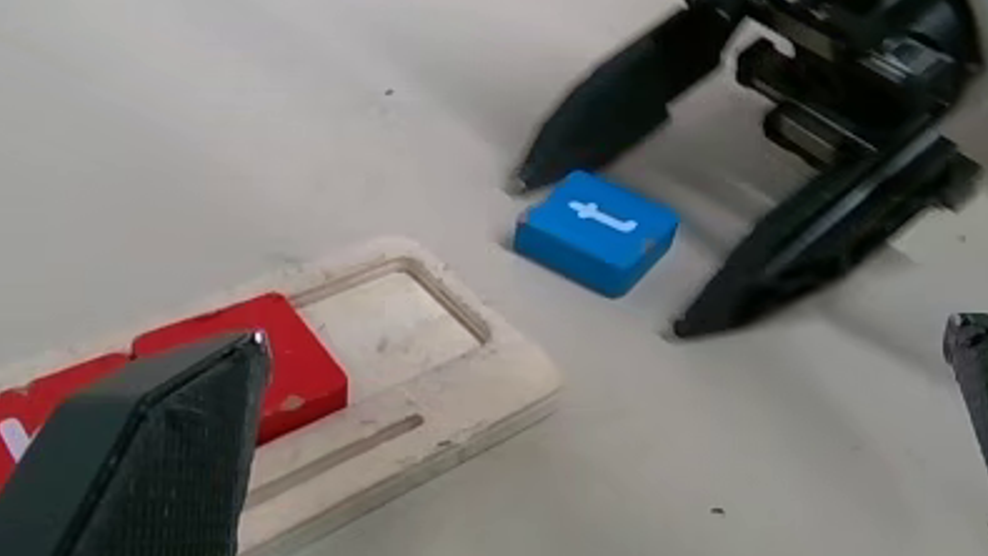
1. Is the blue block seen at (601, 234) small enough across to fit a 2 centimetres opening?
no
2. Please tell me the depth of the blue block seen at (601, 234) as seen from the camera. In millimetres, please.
about 232 millimetres
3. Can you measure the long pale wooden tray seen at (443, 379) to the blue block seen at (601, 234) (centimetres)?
about 5.8 centimetres
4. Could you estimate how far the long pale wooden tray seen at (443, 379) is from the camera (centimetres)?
about 19.8 centimetres
